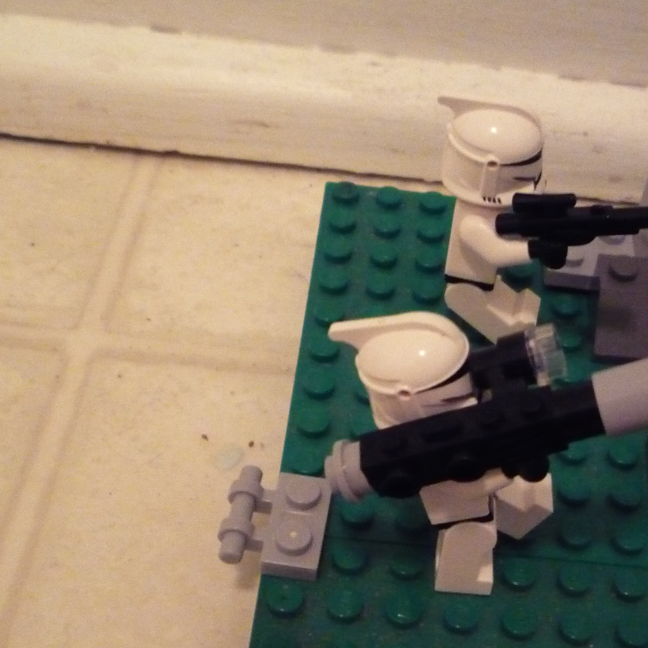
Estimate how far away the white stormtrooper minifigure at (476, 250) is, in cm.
18.4
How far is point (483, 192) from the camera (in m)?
0.173
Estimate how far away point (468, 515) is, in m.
0.142
